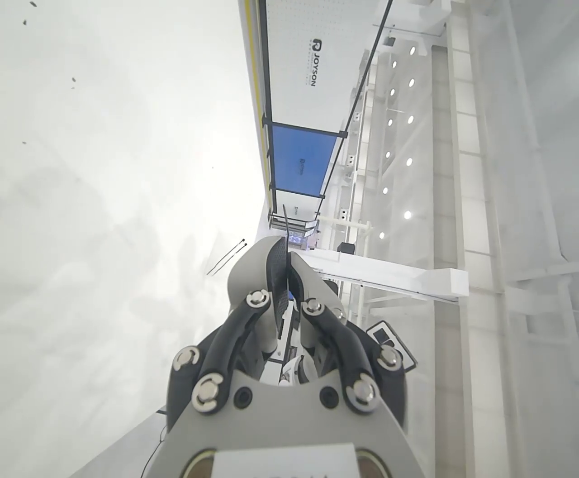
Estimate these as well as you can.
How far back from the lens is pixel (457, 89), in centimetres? Estimated at 381.0 centimetres.
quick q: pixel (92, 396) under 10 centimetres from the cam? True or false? false
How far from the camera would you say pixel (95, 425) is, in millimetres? 186 millimetres.
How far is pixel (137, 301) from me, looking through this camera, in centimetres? It's about 22.0 centimetres away.
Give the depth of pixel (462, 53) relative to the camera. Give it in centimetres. 384.9 centimetres from the camera.
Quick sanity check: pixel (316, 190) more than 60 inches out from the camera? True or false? true
